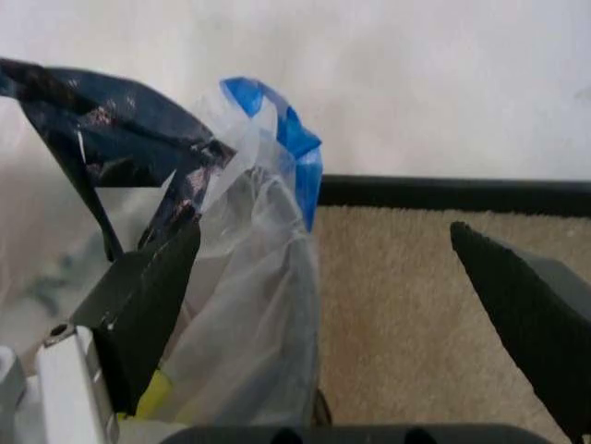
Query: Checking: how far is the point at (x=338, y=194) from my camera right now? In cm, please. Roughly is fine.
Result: Its depth is about 50 centimetres.
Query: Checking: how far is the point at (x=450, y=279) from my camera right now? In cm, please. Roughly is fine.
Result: Its depth is about 42 centimetres.
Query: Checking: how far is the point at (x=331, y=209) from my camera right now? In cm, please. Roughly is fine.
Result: Its depth is about 51 centimetres.
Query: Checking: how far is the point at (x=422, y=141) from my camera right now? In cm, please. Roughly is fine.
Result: Its depth is about 41 centimetres.
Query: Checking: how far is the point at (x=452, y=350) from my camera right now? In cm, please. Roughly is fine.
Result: Its depth is about 38 centimetres.
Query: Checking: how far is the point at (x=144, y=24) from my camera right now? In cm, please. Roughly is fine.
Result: Its depth is about 39 centimetres.
